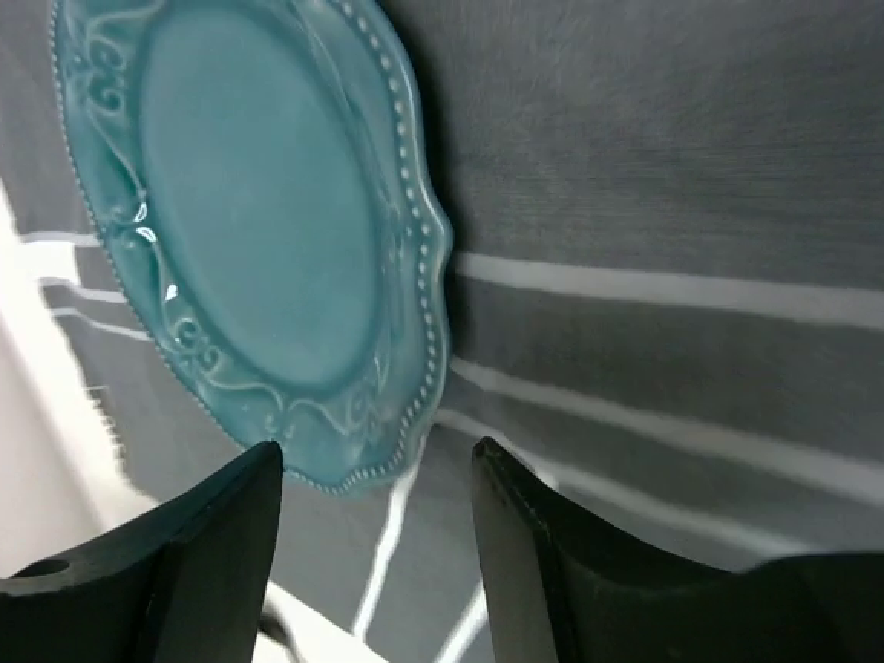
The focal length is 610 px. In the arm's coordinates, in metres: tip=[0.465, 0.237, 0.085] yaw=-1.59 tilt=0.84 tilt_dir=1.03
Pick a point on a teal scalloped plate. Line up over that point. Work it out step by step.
Teal scalloped plate: pixel (259, 231)
Spot straight below the gripper: (438, 412)
Gap right in the image: about -0.090 m
Gap up in the image: about 0.031 m
Image right, in the arm's axes = (cos(yaw), sin(yaw)) = (cos(-1.59), sin(-1.59)) = (-0.019, -1.000)
Image up, in the arm's axes = (-sin(yaw), cos(yaw)) = (1.000, -0.019)
Move = gap right * image right + gap up * image up = -0.090 * (-0.019, -1.000) + 0.031 * (1.000, -0.019) = (0.033, 0.089) m
Goal = tip + move = (0.465, 0.237) + (0.033, 0.089) = (0.498, 0.326) m
Length of the move = sqrt(0.033^2 + 0.089^2) = 0.095 m
Lined up already (within 0.02 m)? 0.095 >= 0.02, so no
